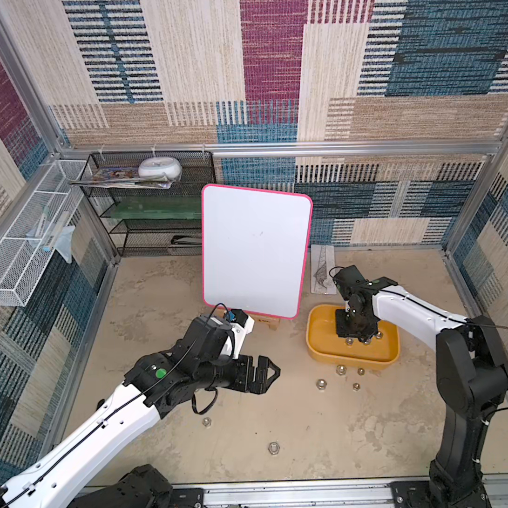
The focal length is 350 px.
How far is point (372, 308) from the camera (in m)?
0.704
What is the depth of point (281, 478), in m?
0.792
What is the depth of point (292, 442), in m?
0.828
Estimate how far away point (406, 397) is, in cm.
90.2
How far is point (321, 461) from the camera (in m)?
0.811
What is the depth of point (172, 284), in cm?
115.1
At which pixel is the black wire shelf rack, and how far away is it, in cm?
(150, 201), 108.4 cm
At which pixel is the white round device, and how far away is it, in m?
(166, 167), 0.903 m
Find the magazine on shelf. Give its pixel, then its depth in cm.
(118, 178), 93.3 cm
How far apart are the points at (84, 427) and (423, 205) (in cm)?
110.5
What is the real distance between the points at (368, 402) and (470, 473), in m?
0.281
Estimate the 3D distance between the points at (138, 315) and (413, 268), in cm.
90.4
